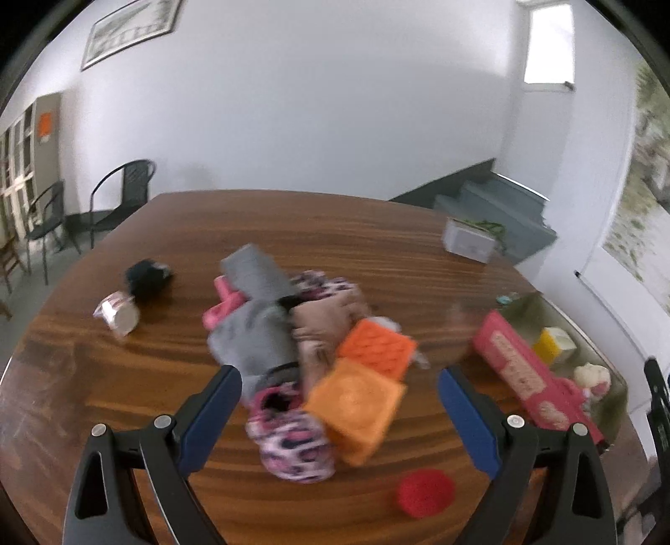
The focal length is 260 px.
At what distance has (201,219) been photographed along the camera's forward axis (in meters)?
0.475

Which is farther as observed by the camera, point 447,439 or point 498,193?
point 498,193

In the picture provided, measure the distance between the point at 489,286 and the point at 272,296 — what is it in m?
0.401

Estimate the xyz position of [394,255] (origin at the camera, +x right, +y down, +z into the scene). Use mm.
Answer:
(102, -72, 461)

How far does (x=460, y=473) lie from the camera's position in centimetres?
16.4

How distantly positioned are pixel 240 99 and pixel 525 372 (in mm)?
2027

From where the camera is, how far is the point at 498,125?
4.781 ft

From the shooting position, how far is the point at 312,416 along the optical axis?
14.3cm

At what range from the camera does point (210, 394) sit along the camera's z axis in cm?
8.1

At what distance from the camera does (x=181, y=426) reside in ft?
0.203

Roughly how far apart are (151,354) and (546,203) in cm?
190.8

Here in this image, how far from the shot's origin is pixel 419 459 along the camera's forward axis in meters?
0.176

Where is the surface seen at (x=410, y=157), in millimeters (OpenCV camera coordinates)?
(535, -1032, 1684)

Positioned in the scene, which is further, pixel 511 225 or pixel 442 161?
pixel 442 161

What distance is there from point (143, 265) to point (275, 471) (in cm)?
28.0

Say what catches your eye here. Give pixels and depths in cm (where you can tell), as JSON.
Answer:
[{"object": "small plush", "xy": [592, 377]}, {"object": "yellow cube", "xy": [552, 342], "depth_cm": 25.5}, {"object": "white tub", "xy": [119, 315], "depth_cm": 20.4}, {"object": "wooden table", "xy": [167, 386], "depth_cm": 18.9}, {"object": "pink-rimmed tray", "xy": [519, 372], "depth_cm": 22.8}, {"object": "red ball", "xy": [426, 492], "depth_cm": 12.6}]

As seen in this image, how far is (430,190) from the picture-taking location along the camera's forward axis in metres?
1.849
